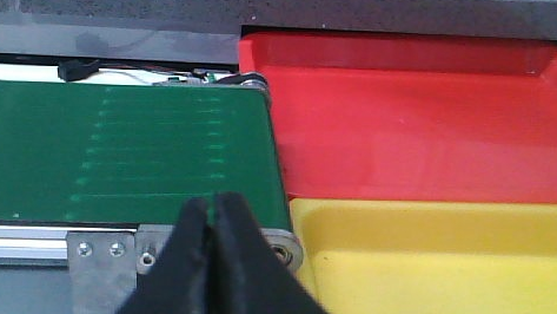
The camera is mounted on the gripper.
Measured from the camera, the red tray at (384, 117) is 0.511 m away.
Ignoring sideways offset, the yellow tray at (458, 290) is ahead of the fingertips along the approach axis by 0.179 m.
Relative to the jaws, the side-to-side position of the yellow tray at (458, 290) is 0.142 m right.
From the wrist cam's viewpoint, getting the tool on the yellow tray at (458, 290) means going down.
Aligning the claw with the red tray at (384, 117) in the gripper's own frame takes 0.150 m right and 0.136 m down.
